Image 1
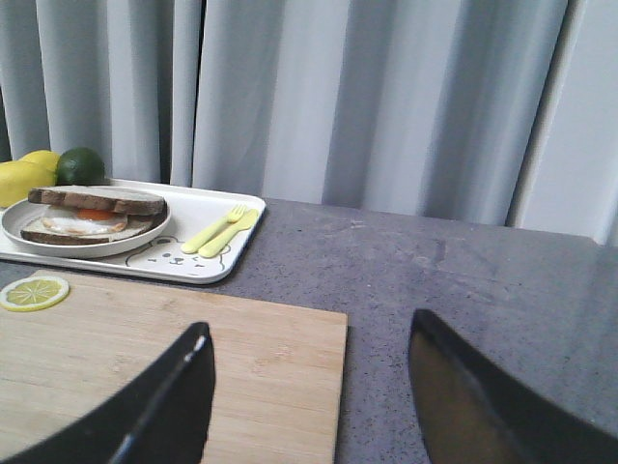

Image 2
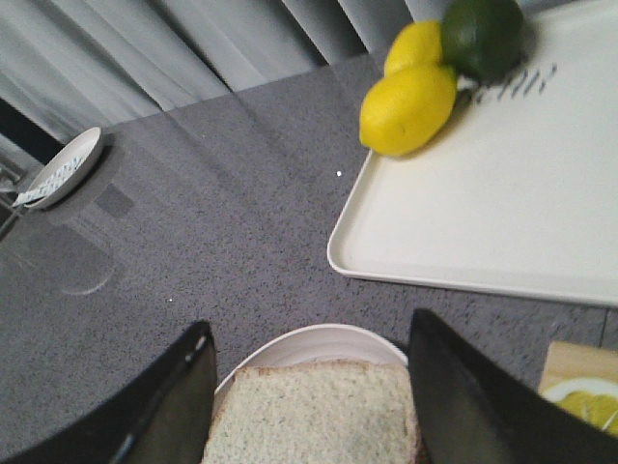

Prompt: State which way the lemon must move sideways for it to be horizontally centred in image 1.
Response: Right

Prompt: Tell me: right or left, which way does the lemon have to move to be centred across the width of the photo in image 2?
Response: Left

